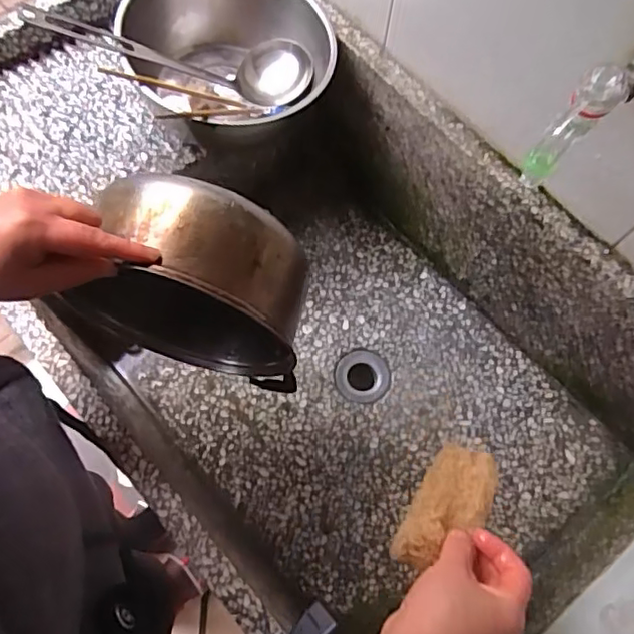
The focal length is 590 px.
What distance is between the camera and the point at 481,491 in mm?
469

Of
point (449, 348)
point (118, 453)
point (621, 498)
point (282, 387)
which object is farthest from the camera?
point (449, 348)

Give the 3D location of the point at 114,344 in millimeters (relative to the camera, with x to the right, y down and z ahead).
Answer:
(-253, 35, 729)

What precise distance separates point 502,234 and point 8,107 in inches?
22.56

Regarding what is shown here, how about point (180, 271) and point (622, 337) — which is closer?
point (180, 271)

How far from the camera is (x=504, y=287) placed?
0.727 m

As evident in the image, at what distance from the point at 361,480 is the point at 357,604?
138 mm

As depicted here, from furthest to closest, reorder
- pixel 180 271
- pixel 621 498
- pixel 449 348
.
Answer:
pixel 449 348, pixel 621 498, pixel 180 271

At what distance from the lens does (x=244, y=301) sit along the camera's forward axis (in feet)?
1.397

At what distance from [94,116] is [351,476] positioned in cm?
51.8

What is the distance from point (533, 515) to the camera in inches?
27.80

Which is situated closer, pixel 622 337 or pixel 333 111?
pixel 622 337

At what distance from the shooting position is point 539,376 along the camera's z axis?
769 mm

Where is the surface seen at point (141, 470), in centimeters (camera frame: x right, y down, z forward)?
(-15.3, 13.4, 50.6)

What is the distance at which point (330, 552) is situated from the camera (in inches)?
26.74

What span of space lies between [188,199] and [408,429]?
1.403 feet

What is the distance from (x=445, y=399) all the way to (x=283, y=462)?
0.218 m

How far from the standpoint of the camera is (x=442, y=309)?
2.600 feet

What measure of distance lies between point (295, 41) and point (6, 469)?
2.069 feet

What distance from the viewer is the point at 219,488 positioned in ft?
2.279

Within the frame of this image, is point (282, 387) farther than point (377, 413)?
No

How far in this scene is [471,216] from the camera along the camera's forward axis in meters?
0.696

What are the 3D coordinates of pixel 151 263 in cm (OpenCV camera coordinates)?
(-11.4, -3.6, 40.5)
